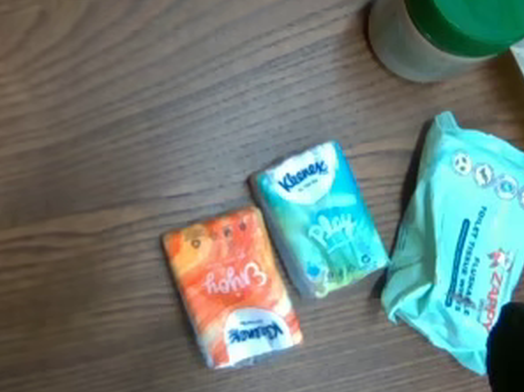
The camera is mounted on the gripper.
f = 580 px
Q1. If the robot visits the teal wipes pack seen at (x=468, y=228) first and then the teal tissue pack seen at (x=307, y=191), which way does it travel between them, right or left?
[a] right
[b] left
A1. [b]

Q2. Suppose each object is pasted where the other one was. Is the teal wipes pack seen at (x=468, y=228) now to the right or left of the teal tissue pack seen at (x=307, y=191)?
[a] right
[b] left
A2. [b]

